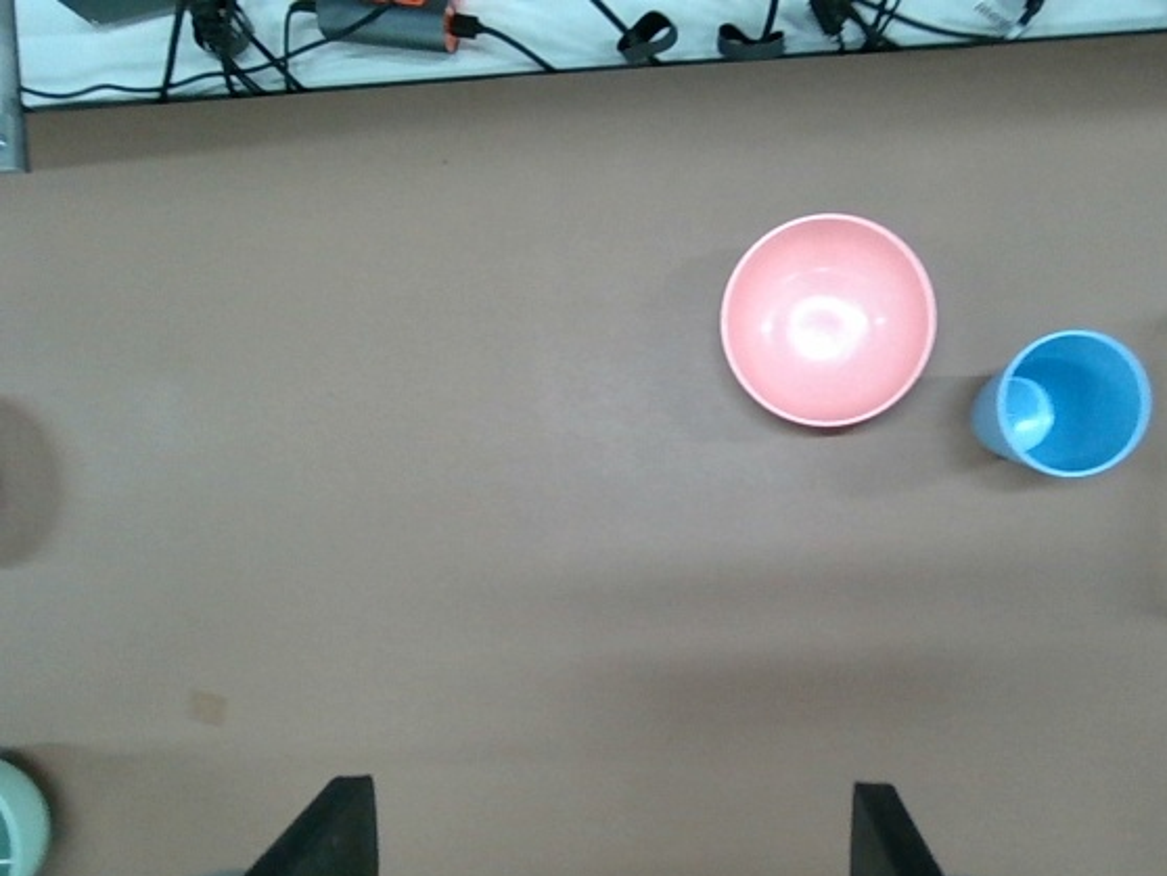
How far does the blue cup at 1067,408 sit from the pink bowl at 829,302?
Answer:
17.7cm.
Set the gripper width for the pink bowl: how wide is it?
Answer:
13.9cm.
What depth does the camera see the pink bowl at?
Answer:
56.5cm.
